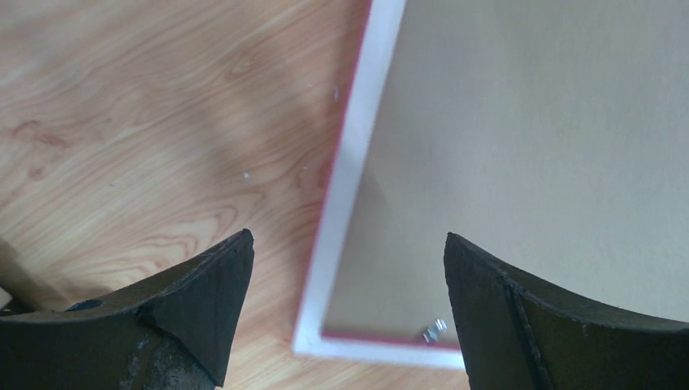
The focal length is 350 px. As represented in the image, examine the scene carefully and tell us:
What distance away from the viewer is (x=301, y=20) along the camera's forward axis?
166 mm

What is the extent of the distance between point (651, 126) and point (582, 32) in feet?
0.25

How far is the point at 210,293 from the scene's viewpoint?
0.333 ft

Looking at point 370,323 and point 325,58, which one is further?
point 370,323

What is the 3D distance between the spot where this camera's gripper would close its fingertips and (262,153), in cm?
7.1

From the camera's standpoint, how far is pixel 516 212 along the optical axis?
0.716 feet

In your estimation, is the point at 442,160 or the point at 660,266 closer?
the point at 442,160

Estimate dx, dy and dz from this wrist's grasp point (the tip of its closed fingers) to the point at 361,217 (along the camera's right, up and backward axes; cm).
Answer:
(0.8, 0.6, -5.7)

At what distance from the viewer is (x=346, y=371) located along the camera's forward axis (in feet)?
0.81

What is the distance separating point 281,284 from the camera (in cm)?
21.5

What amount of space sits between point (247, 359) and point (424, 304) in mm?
123

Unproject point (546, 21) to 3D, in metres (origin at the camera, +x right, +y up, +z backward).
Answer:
(0.101, 0.091, -0.179)

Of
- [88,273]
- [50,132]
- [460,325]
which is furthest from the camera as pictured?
[88,273]

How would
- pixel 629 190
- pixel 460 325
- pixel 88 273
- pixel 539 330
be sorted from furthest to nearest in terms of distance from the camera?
1. pixel 629 190
2. pixel 88 273
3. pixel 460 325
4. pixel 539 330

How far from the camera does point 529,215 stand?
0.721ft

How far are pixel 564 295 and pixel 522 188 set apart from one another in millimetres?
140

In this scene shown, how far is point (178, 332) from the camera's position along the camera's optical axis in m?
0.08

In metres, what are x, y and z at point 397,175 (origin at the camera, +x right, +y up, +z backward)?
(0.027, 0.013, -0.200)

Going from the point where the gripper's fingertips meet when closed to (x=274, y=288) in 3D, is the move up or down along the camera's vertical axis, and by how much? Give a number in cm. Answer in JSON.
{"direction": "down", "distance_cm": 3.8}

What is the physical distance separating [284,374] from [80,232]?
15.3 cm

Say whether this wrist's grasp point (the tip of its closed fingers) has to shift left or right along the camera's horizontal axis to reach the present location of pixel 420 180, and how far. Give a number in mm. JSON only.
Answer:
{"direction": "right", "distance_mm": 42}

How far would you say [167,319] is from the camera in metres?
0.08

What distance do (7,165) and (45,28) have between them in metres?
0.07

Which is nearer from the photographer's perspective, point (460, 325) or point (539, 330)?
point (539, 330)

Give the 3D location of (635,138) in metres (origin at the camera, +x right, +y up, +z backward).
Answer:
(0.172, 0.036, -0.209)

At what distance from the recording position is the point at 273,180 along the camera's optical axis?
192 millimetres

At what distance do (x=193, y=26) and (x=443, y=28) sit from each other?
12.0 centimetres
